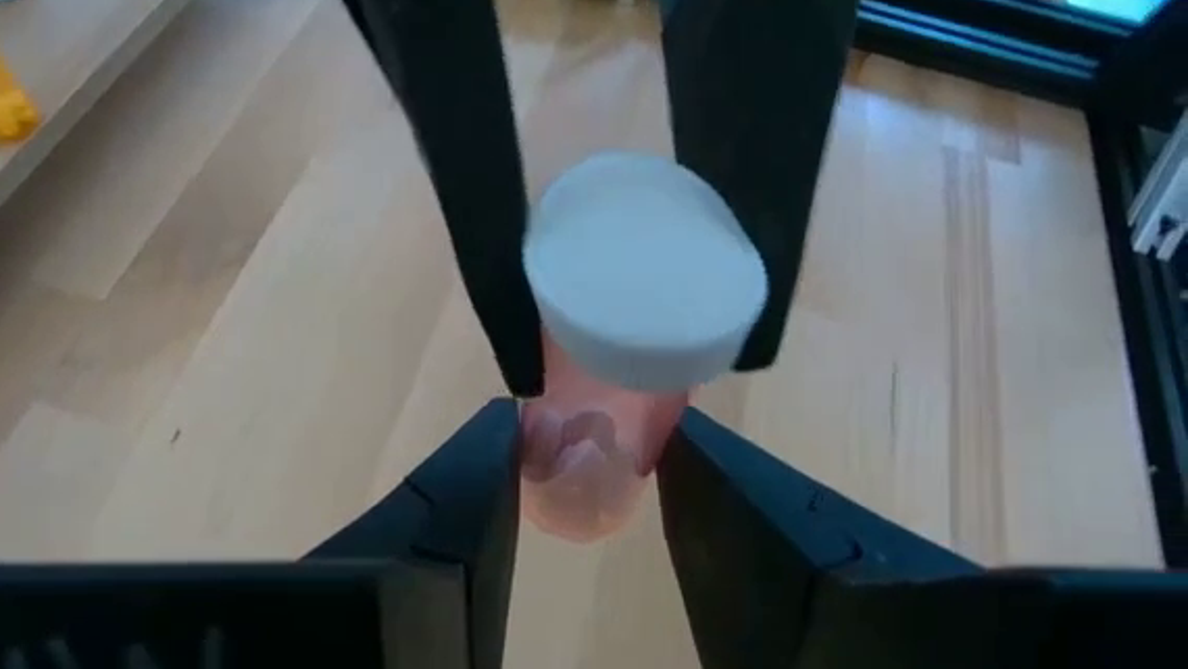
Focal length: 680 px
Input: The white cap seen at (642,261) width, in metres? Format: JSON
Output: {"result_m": 0.032}
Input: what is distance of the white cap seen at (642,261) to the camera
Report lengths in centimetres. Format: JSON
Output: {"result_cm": 8.3}
